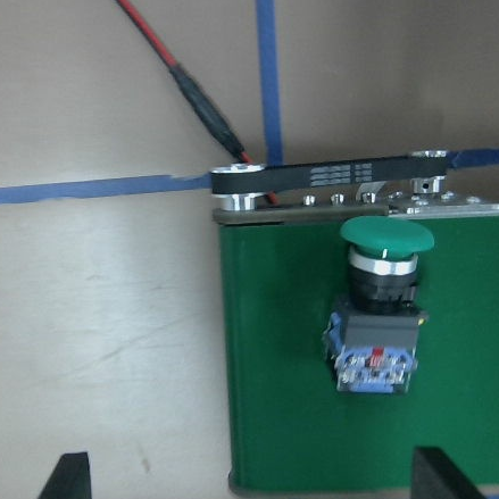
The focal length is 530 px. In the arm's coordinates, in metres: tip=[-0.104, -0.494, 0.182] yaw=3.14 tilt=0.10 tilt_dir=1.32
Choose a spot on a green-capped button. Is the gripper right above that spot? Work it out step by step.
Green-capped button: pixel (380, 236)
Going straight down, the gripper lands at: (236, 342)
Offset right in the image ≈ 0.063 m
Offset up in the image ≈ 0.055 m
Image right, in the arm's axes = (cos(yaw), sin(yaw)) = (cos(3.14), sin(3.14)) = (-1.000, 0.002)
Image up, in the arm's axes = (-sin(yaw), cos(yaw)) = (-0.002, -1.000)
Move = offset right * image right + offset up * image up = 0.063 * (-1.000, 0.002) + 0.055 * (-0.002, -1.000) = (-0.063, -0.055) m
Goal = tip + move = (-0.104, -0.494) + (-0.063, -0.055) = (-0.167, -0.549) m
Length of the move = sqrt((-0.063)^2 + (-0.055)^2) = 0.084 m
Lined up (within 0.02 m)? 0.084 >= 0.02, so no
